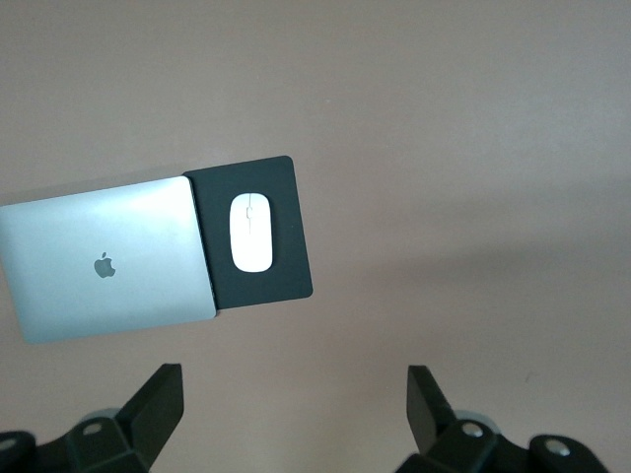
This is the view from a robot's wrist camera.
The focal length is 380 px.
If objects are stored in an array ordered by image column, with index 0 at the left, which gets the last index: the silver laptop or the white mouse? The white mouse.
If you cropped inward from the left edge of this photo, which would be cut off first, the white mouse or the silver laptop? The silver laptop.
